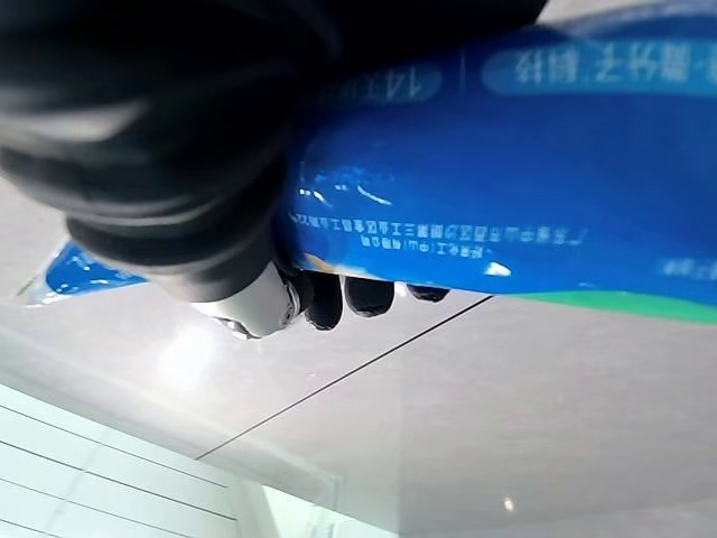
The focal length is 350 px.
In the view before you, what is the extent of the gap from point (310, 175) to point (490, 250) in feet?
0.14

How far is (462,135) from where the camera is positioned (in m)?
0.06

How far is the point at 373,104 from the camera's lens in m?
0.07

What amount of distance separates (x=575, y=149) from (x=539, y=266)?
21 mm

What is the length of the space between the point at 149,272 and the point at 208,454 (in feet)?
3.90

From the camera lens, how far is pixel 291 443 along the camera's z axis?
3.074ft

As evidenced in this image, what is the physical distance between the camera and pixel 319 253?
3.53 inches

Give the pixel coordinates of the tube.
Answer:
(504, 214)

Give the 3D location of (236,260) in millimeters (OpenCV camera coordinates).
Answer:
(-24, -6, 81)

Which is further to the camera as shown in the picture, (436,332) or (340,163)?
(436,332)

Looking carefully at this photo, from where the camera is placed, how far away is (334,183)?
0.253 feet

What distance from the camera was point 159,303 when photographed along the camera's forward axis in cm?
62.8

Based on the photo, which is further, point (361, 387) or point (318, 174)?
point (361, 387)

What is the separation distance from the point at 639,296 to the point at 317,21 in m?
0.07

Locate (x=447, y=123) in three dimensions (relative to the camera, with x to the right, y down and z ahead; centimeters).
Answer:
(1.9, -2.9, 6.4)

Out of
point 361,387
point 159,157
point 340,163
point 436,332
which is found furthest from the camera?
point 361,387

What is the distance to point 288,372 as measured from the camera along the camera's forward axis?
711 mm

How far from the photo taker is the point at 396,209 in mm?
73
